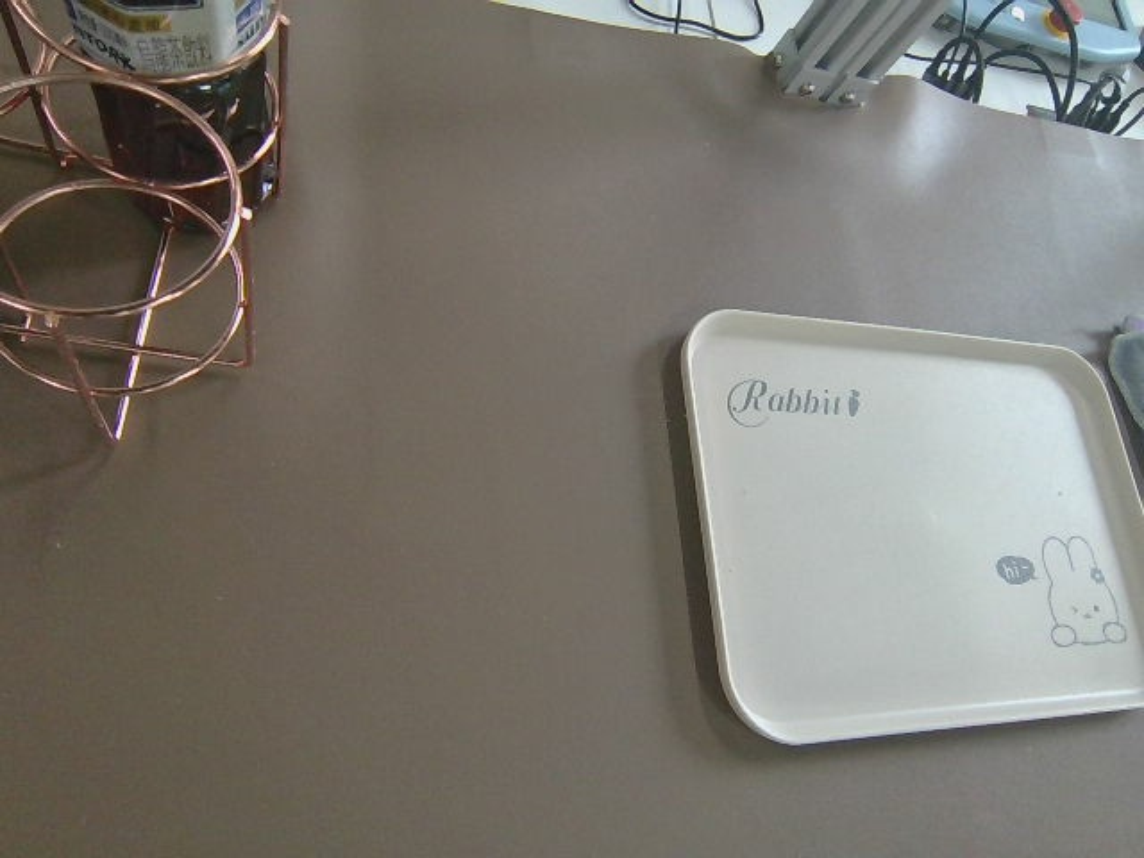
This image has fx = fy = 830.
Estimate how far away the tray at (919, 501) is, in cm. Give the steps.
Actual span ≈ 22.1 cm
Edge pixels: (901, 330), (943, 726)
Span in the image = √((943 − 901)² + (726 − 330)²) = 398 px
Depth = focal length × actual span ÷ span in the image = 830 × 22.1 ÷ 398 = 46.1 cm
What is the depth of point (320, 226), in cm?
39.5
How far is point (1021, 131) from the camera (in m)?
0.618
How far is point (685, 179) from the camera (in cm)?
48.5
